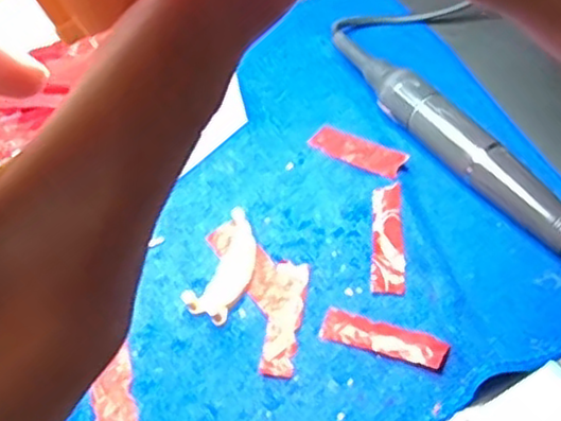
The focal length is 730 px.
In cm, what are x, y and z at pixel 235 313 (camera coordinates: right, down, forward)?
(-2.1, 5.0, 35.8)

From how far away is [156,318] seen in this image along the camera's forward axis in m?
0.364

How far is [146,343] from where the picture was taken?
35.7cm

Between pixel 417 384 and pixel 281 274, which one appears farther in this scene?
pixel 281 274

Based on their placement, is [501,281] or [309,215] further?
[309,215]

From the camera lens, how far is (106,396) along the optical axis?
0.345 m

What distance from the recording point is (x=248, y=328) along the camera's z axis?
0.353 m

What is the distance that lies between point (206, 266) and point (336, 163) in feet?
0.293

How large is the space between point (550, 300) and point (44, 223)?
0.947ft

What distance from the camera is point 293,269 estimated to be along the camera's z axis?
36.3 centimetres

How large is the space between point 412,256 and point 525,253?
0.058 m

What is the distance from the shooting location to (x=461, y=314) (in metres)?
0.329

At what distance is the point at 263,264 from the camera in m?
0.369

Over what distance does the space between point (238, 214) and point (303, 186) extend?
4.2 cm

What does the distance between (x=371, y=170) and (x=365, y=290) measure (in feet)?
0.229

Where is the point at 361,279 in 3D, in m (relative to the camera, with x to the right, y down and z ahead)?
(0.040, 0.034, 0.357)

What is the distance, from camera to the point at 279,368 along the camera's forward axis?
338 millimetres

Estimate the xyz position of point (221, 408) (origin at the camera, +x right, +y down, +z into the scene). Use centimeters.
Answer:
(-2.6, 9.0, 33.4)

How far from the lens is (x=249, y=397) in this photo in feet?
1.097

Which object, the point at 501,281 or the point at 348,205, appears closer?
the point at 501,281
